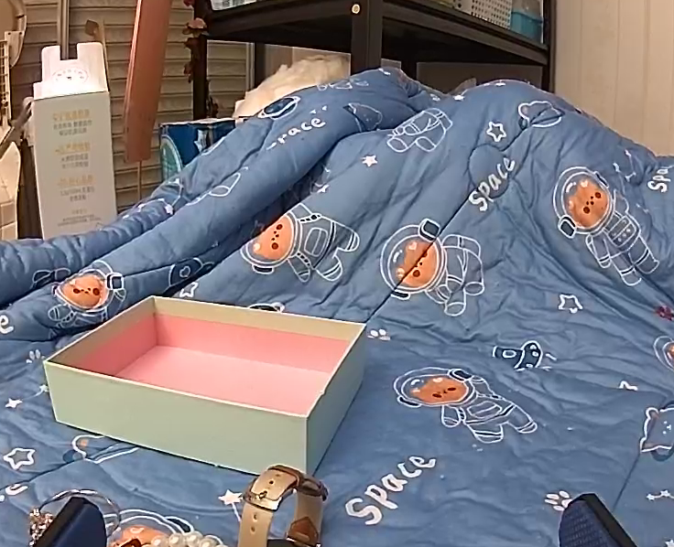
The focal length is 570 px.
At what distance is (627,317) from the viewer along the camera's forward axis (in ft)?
1.72

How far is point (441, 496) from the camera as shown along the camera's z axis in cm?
31.0

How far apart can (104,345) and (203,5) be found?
0.93 m

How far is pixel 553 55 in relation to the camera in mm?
1388

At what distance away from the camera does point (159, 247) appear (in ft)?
1.79

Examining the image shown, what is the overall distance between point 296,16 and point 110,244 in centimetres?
60.1

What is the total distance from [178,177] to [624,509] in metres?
0.60

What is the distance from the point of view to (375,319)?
0.55 metres

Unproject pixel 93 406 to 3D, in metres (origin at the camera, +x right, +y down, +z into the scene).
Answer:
(-0.166, 0.088, 0.351)

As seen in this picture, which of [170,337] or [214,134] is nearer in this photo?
[170,337]

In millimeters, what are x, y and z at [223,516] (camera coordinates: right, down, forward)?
(-63, 134, 288)

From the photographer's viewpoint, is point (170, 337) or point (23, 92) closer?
point (170, 337)

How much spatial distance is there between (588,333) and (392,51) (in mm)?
1052

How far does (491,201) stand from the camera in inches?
22.27

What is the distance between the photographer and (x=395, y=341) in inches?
20.54

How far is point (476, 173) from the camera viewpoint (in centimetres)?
56.4

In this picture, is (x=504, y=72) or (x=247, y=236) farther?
(x=504, y=72)

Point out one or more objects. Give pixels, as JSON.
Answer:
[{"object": "box", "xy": [206, 388]}]
